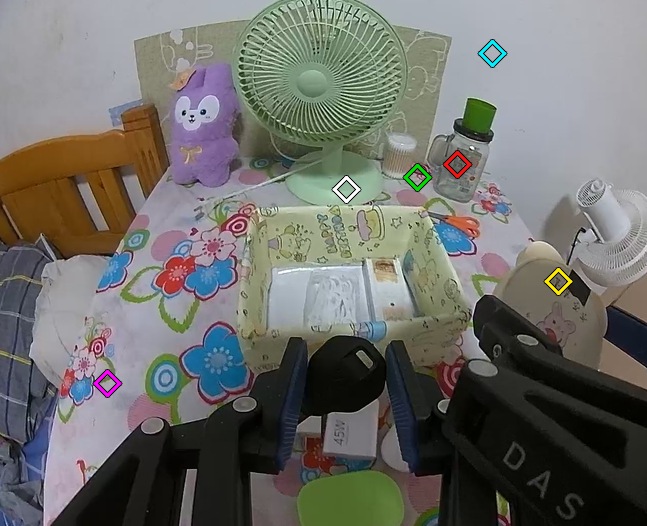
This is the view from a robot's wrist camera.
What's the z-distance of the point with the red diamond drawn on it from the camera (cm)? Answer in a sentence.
I'd estimate 47.2 cm.
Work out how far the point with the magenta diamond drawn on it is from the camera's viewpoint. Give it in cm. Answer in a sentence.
It's roughly 27.3 cm from the lens.
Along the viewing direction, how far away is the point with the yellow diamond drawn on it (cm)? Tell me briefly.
11.9 cm, roughly.
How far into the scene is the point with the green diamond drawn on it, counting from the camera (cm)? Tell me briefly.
About 57.0 cm.
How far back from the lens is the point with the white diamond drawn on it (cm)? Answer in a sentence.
It's roughly 49.7 cm from the lens.
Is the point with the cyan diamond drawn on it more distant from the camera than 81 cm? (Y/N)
N
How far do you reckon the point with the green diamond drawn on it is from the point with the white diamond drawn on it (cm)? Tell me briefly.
Best guess: 16.9 cm.
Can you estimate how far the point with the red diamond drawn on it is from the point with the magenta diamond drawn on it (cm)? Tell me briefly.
Somewhere around 60.0 cm.
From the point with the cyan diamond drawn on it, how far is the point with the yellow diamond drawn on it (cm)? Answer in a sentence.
It comes to 55.9 cm.
